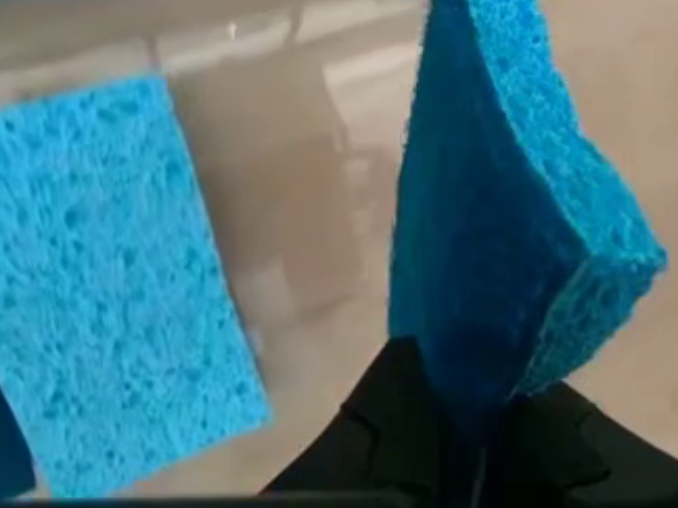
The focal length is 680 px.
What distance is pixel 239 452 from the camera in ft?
0.698

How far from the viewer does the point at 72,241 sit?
16.3 cm

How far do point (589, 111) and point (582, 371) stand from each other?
87 millimetres

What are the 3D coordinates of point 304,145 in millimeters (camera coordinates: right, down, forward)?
(-10, -31, 195)

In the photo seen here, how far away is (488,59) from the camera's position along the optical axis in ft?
0.244

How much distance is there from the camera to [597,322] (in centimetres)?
7.0

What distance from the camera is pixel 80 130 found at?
0.523ft

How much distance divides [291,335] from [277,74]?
0.077 metres

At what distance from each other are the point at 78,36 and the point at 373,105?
0.082 m

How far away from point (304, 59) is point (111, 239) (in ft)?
0.237

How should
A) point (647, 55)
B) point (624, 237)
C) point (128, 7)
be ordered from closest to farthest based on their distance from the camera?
point (624, 237) < point (128, 7) < point (647, 55)

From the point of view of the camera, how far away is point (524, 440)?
68 millimetres

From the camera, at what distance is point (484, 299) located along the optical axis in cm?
7.5

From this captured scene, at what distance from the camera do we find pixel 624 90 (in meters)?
0.207

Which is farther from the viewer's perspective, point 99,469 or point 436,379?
point 99,469

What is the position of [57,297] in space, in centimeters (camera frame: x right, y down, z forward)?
(-6.6, 1.0, 16.4)

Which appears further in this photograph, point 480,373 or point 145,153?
point 145,153

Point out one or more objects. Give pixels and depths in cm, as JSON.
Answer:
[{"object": "blue sponge", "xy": [505, 243], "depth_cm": 7.1}]
